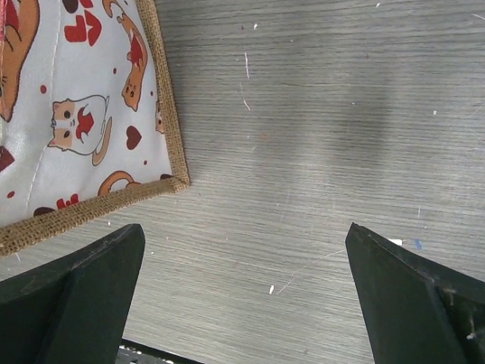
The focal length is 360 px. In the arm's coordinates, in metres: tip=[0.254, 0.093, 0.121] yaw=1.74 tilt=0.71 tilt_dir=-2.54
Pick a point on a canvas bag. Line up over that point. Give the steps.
Canvas bag: at (88, 146)
Where the gripper would land: (299, 178)
Gap right in the image ≈ -0.096 m
Gap up in the image ≈ 0.030 m
Image right, in the arm's axes = (cos(yaw), sin(yaw)) = (cos(1.74), sin(1.74)) = (-0.168, 0.986)
Image up, in the arm's axes = (-sin(yaw), cos(yaw)) = (-0.986, -0.168)
Move = gap right · image right + gap up · image up = -0.096 · (-0.168, 0.986) + 0.030 · (-0.986, -0.168) = (-0.013, -0.100) m
New position = tip + move = (0.254, 0.093) + (-0.013, -0.100) = (0.241, -0.007) m
Length of the move = √((-0.013)² + (-0.100)²) = 0.101 m
Lined up to begin with (within 0.02 m)? 0.101 ≥ 0.02, so no
